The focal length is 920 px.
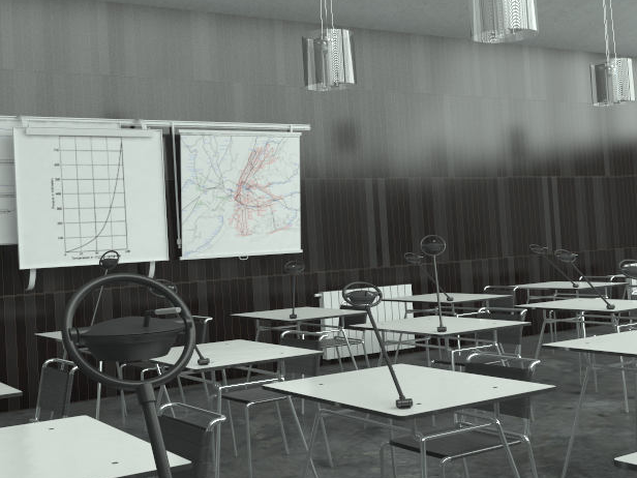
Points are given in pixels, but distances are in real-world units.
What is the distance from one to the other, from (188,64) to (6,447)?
18.5ft

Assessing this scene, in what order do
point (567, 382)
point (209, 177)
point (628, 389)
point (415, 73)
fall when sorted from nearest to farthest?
1. point (628, 389)
2. point (567, 382)
3. point (209, 177)
4. point (415, 73)

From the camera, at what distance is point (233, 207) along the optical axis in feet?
26.3

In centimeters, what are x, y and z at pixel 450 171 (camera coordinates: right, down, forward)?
(138, -71, 953)

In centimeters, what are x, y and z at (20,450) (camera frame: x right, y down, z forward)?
(-86, 61, 269)

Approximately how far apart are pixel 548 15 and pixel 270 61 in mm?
3202

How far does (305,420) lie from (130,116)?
306 cm

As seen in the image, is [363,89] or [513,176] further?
[513,176]

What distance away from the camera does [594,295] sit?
840cm

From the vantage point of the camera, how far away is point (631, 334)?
15.0ft

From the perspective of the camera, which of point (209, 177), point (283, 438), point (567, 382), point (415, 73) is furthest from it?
point (415, 73)

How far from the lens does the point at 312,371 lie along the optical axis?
4.91m

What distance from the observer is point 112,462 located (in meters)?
2.48

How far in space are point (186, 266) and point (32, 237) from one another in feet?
4.60

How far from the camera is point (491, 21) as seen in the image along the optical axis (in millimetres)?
4720

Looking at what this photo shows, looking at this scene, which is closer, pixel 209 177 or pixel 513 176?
pixel 209 177

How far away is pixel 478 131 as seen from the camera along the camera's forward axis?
32.0ft

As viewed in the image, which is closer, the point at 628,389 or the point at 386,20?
the point at 628,389

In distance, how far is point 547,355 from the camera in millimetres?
8546

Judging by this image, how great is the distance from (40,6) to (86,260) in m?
2.06

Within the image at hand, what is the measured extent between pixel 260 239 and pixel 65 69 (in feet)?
7.19

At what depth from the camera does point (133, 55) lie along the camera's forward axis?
770 cm

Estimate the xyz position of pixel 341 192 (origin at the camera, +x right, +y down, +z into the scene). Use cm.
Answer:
(22, -44, 878)
